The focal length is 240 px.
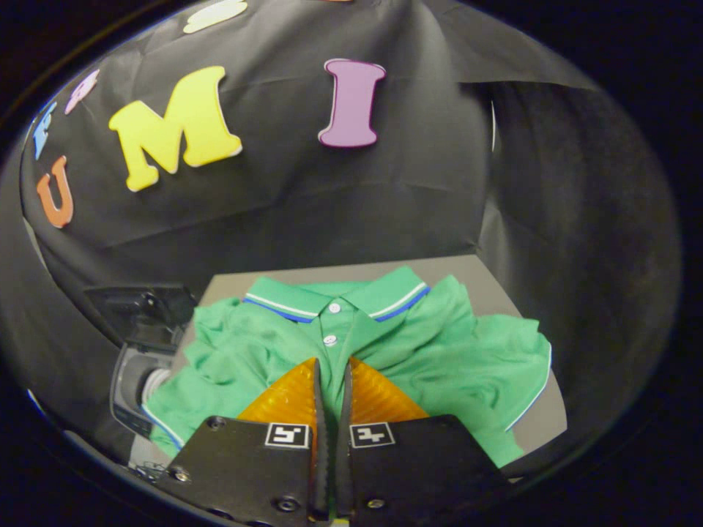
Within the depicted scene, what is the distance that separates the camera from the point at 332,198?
603mm

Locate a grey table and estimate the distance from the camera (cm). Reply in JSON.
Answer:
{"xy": [491, 289], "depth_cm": 24.2}

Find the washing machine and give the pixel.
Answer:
[136,373]

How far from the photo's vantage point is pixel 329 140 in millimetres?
494

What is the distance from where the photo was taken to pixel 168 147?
0.377 metres

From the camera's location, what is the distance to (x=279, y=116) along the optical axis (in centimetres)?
42.3

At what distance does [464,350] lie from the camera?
0.154 m

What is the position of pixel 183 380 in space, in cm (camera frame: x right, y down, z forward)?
(-14.6, 12.0, 14.1)

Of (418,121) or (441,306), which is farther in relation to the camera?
(418,121)

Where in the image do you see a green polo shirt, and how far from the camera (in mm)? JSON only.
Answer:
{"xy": [417, 343], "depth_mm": 163}

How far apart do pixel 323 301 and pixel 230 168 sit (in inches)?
19.28

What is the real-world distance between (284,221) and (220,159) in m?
0.266

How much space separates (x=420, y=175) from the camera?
1.859ft

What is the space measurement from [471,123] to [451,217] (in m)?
0.328

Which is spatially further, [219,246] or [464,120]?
[219,246]

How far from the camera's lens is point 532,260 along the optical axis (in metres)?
0.445

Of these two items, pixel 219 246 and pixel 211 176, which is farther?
pixel 219 246

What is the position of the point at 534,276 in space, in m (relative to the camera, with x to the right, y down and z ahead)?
(0.447, 0.033, 0.440)

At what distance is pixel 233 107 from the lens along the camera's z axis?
371 mm

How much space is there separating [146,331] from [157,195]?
42.3cm
